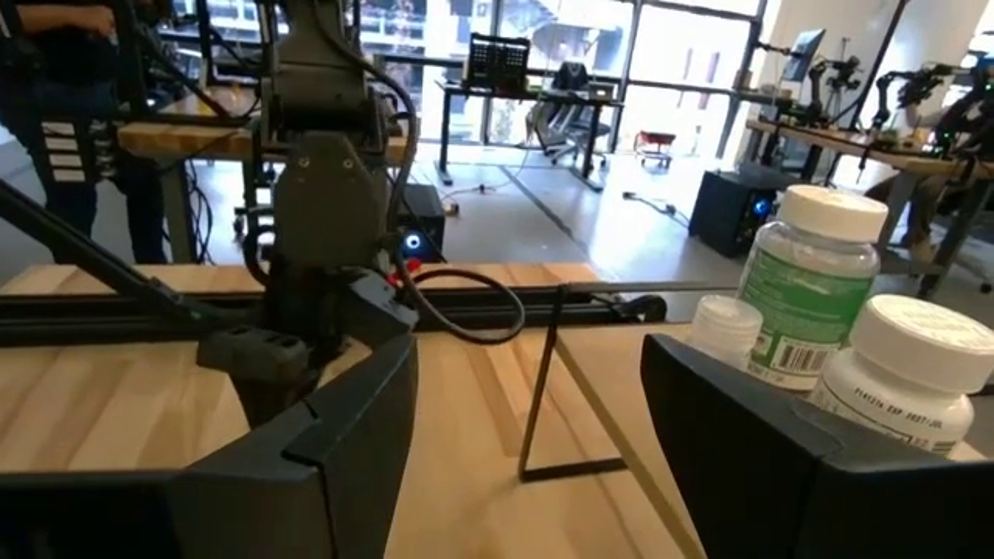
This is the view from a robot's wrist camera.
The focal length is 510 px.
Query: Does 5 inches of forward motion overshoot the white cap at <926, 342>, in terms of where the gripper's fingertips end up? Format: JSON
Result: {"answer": true}
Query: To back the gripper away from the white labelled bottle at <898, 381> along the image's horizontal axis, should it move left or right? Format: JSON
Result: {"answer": "left"}
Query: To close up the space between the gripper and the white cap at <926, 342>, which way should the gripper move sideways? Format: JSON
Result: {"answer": "right"}
